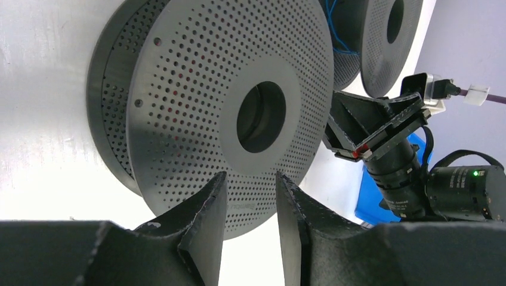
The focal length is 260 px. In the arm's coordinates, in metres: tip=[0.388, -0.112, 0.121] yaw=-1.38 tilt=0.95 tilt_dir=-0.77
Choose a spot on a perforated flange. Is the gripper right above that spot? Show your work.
Perforated flange: pixel (231, 49)
Going straight down, the gripper lands at: (211, 161)
Offset right in the image ≈ 0.019 m
Offset up in the image ≈ 0.071 m
Image right, in the arm's axes = (cos(yaw), sin(yaw)) = (cos(-1.38), sin(-1.38)) = (0.190, -0.982)
Image up, in the arm's axes = (-sin(yaw), cos(yaw)) = (0.982, 0.190)
Move = offset right × image right + offset up × image up = 0.019 × (0.190, -0.982) + 0.071 × (0.982, 0.190) = (0.073, -0.005) m
New position = tip + move = (0.388, -0.112) + (0.073, -0.005) = (0.461, -0.117) m
Distance to move = √(0.073² + (-0.005)²) = 0.073 m
Lined up (within 0.02 m)? 0.073 ≥ 0.02, so no
